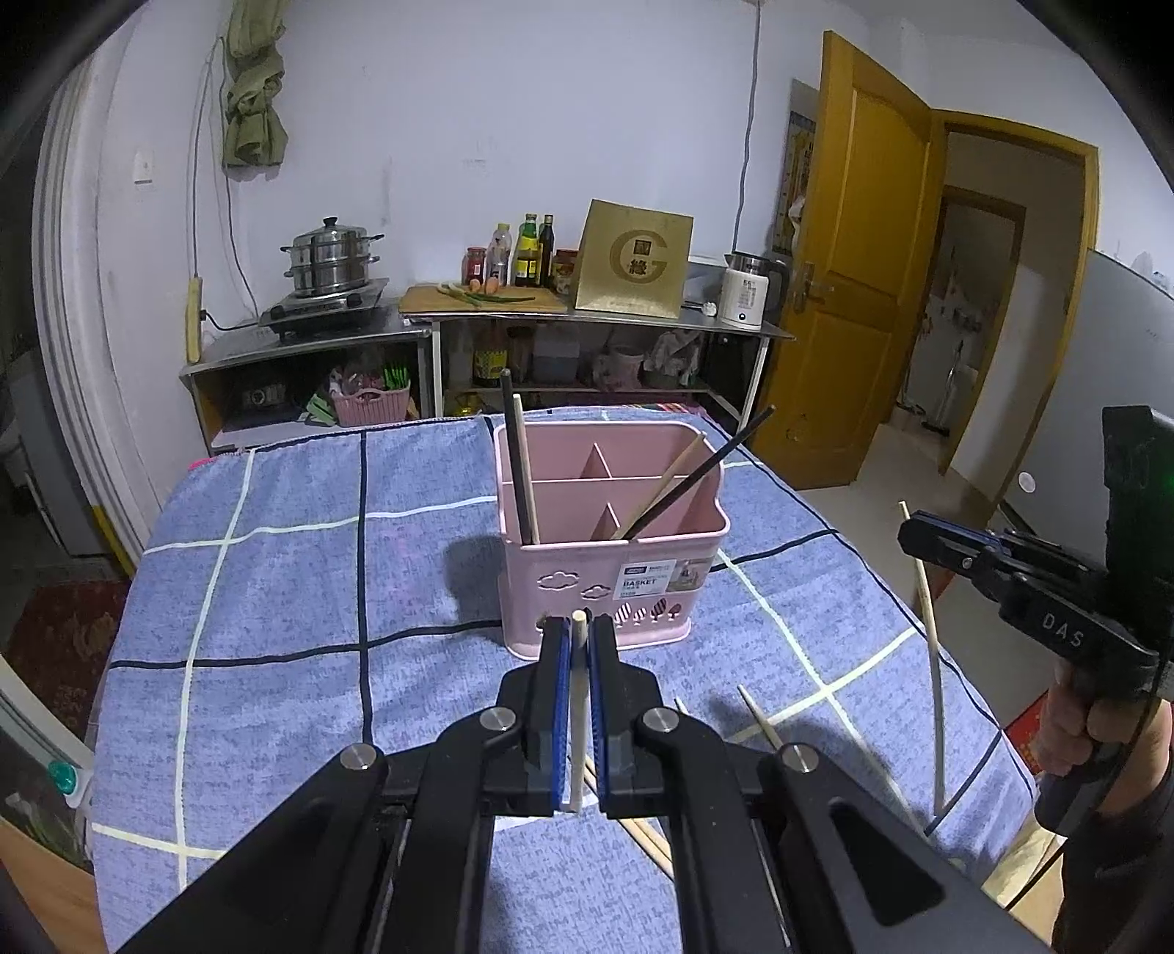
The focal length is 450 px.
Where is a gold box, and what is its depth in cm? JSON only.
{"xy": [634, 257], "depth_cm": 104.4}
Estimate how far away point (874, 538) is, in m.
1.668
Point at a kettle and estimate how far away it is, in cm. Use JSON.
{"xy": [751, 287], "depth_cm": 115.5}
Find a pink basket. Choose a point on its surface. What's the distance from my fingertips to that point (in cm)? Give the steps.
Where the fingertips would meet: pixel (580, 631), depth ≈ 13.1 cm
Pink basket: pixel (613, 579), depth ≈ 28.5 cm
Ahead = object depth - fingertip depth = 28.5 - 13.1 = 15.4 cm
Right of the fingertips ≈ 2.0 cm
Down from the fingertips ≈ 0.7 cm
Total distance = √(ahead² + right² + down²) = √(15.4² + 2.0² + 0.7²) = 15.5 cm
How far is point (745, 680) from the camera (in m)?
0.313
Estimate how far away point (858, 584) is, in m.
0.398
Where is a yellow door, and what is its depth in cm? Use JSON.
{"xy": [866, 249], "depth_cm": 120.8}
